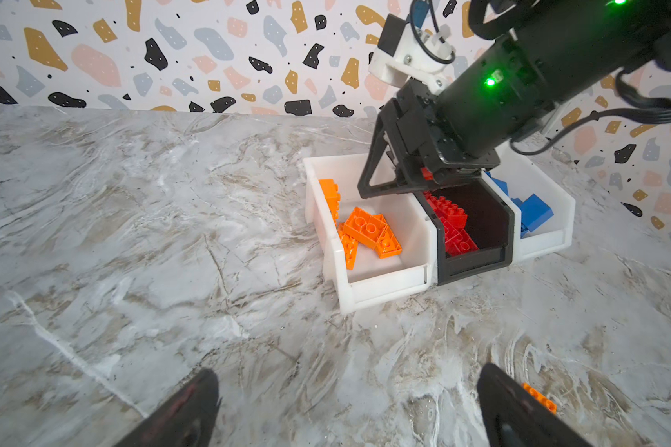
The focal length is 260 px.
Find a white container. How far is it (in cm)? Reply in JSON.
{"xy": [387, 279], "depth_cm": 28.7}
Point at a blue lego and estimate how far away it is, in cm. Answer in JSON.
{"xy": [536, 210], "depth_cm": 38.5}
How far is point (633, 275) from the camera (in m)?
0.416
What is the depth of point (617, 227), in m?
0.487
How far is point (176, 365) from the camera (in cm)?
24.5
